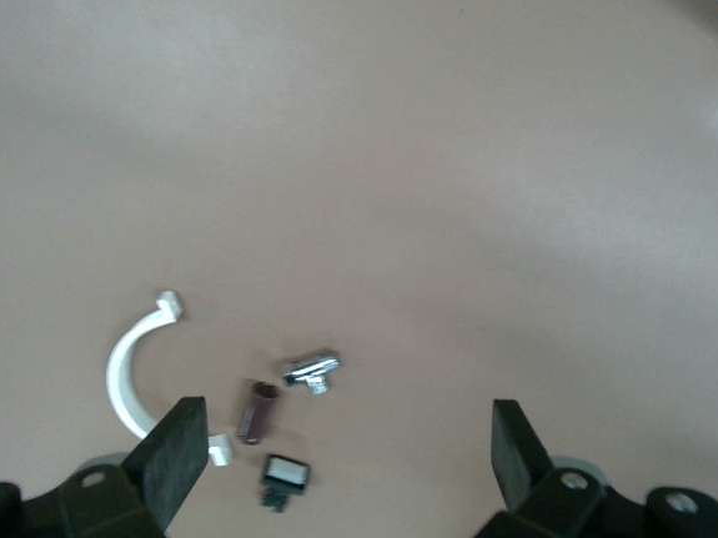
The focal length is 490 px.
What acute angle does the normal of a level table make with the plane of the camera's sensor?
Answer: 75°
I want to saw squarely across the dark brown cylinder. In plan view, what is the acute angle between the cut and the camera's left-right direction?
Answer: 19°
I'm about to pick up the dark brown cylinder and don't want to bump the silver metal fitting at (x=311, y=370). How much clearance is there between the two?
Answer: 14 millimetres
